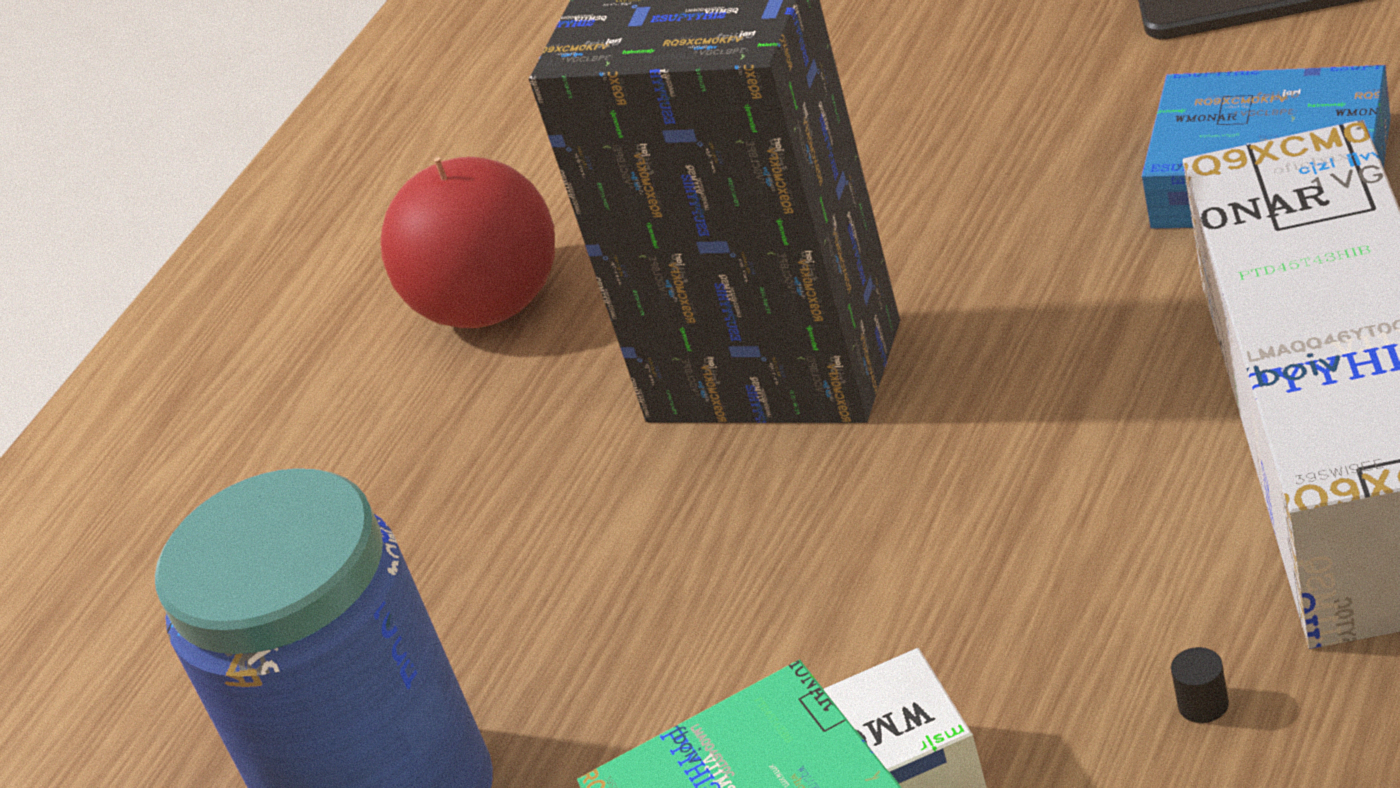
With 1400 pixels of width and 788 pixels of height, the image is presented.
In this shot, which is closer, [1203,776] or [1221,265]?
[1203,776]

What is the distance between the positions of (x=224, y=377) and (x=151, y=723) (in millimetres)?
206

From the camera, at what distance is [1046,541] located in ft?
3.154

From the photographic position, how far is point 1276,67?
114.7 centimetres

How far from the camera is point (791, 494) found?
3.327 ft

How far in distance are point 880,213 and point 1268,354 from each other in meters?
0.263

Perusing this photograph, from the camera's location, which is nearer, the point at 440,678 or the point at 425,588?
the point at 440,678

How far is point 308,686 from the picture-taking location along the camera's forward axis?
33.26 inches

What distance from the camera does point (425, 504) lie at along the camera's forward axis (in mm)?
1063

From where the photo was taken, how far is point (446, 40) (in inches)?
52.58

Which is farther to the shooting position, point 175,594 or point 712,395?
point 712,395

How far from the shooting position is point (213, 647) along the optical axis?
2.758 feet

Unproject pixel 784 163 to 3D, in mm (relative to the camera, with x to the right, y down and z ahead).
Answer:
(31, -83, 956)

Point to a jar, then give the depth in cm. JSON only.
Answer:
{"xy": [314, 641], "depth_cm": 84.0}

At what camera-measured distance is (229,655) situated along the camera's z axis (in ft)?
2.766

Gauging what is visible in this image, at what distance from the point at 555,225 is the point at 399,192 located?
0.091 meters

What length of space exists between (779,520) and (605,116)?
167 mm

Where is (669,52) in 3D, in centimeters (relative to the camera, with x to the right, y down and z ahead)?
(-1.1, -12.3, 95.0)
